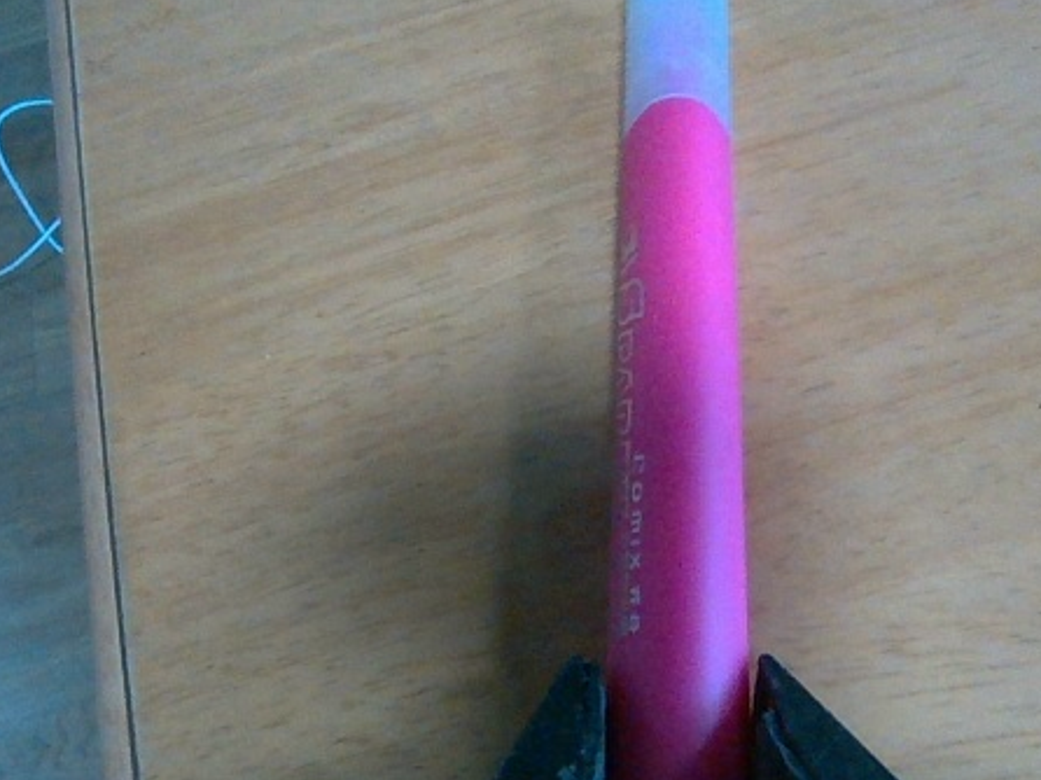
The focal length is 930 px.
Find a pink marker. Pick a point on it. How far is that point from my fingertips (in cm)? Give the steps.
Where the fingertips would meet: at (662, 687), depth ≈ 10.2 cm
Pink marker: at (680, 412), depth ≈ 10.7 cm
Forward = object depth − fingertip depth = 10.7 − 10.2 = 0.5 cm
Right of the fingertips ≈ 0.3 cm
Down from the fingertips ≈ -3.1 cm
Total distance = √(forward² + right² + down²) = √(0.5² + 0.3² + (-3.1)²) = 3.2 cm
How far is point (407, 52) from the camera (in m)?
0.156
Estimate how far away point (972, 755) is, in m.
0.103
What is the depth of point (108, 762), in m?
0.115
